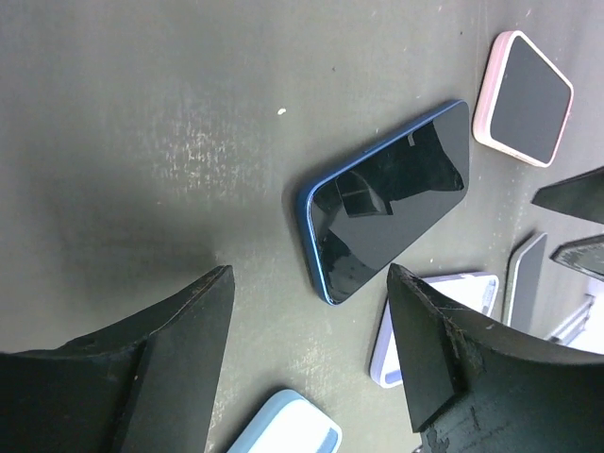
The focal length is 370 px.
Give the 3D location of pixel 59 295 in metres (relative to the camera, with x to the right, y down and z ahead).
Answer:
(-0.080, 0.022, 0.118)

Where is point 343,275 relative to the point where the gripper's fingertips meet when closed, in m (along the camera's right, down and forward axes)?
(0.018, 0.006, 0.042)

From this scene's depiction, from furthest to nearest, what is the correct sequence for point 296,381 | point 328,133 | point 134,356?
point 296,381, point 328,133, point 134,356

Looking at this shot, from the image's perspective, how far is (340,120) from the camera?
177 millimetres

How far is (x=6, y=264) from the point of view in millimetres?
107

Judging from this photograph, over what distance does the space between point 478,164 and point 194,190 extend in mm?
224

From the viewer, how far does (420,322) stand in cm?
10.5

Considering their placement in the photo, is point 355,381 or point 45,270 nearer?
point 45,270

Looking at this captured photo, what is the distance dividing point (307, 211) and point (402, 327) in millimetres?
65

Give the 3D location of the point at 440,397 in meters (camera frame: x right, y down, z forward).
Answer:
(0.032, 0.041, 0.088)

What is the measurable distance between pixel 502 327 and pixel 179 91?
0.121 meters

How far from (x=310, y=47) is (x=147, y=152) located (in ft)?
0.267

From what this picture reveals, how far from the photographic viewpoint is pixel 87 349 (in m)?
0.066

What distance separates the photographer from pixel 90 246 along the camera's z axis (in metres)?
0.120

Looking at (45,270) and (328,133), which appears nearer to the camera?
(45,270)

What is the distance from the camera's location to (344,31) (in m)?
0.166

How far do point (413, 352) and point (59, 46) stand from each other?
136 millimetres

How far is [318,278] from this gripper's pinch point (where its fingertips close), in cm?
3.5

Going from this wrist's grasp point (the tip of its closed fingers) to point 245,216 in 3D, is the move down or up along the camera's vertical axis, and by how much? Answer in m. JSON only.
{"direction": "up", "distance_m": 0.024}

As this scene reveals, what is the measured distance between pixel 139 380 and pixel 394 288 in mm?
93

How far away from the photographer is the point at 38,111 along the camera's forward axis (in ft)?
0.337

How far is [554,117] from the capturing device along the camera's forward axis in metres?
0.324

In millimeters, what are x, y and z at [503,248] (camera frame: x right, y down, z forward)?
(189, 21, 353)

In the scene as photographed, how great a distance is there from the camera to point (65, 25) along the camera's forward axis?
0.102 m

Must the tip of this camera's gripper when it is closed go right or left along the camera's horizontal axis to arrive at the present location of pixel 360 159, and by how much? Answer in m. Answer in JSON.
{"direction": "right", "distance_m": 0.025}

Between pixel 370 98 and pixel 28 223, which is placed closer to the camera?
pixel 28 223

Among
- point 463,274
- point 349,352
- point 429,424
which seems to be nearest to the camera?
point 429,424
